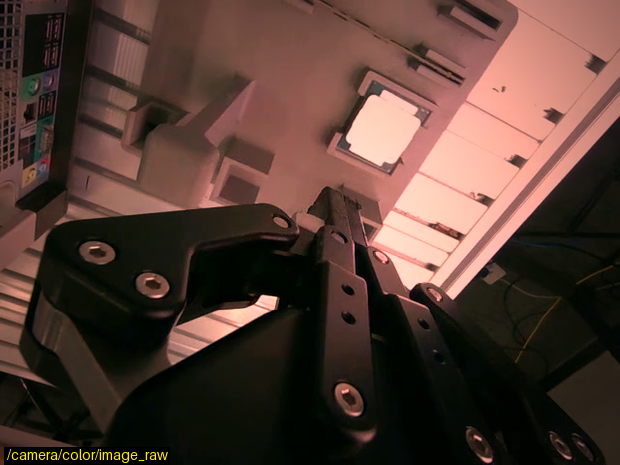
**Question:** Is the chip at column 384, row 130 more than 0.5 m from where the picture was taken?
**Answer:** no

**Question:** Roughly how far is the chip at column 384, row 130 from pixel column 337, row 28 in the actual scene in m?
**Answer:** 0.08 m

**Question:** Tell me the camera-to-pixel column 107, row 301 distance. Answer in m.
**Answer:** 0.07 m

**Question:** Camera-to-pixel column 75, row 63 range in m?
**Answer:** 0.26 m

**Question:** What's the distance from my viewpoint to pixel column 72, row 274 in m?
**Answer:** 0.07 m

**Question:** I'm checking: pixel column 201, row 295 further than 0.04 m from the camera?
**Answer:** yes

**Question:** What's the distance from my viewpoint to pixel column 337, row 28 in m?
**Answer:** 0.25 m

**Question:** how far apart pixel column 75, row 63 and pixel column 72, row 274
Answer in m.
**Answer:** 0.26 m

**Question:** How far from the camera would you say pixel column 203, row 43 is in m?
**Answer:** 0.26 m

